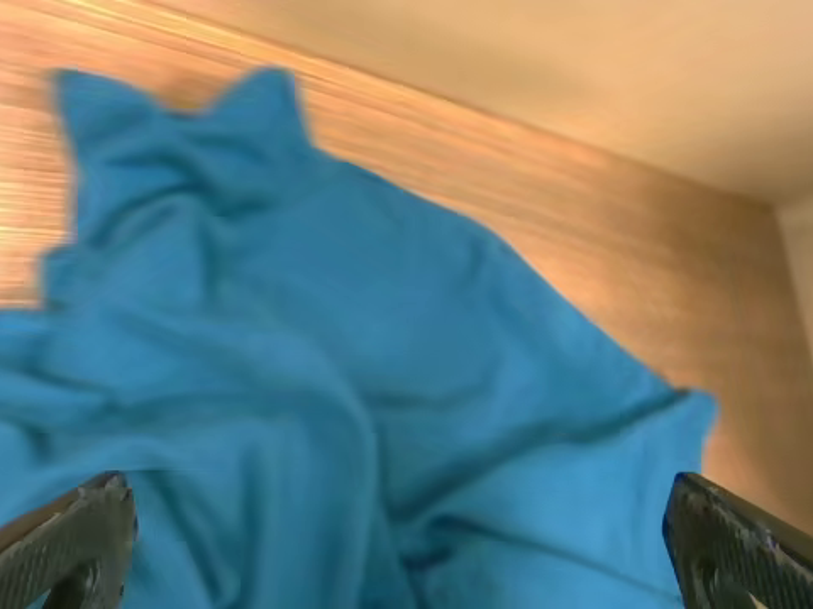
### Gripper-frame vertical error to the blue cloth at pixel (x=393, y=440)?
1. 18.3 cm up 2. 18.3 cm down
2

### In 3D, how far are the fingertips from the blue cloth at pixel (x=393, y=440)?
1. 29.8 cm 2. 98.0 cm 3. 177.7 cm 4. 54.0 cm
1

